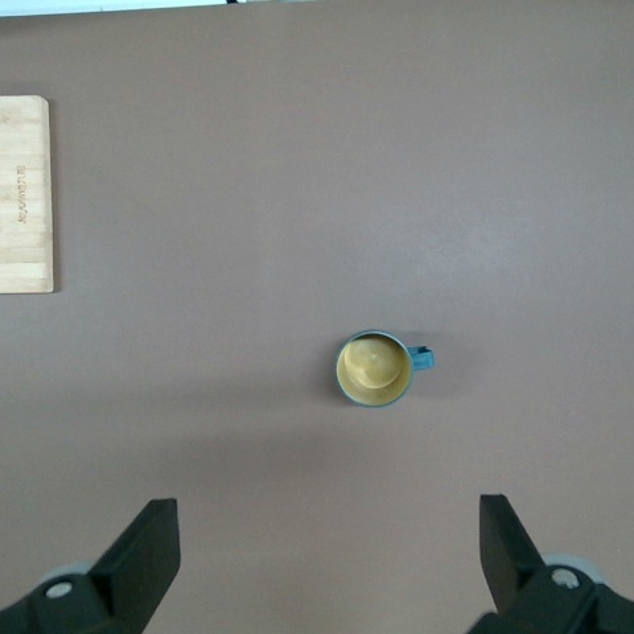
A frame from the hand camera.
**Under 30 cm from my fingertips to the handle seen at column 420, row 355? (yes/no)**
no

